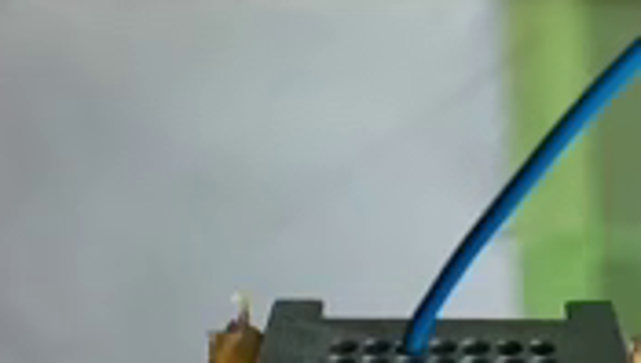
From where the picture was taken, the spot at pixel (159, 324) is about 0.436 m away.
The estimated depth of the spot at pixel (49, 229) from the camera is 0.444 m.
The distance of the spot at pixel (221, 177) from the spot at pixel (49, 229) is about 0.084 m.
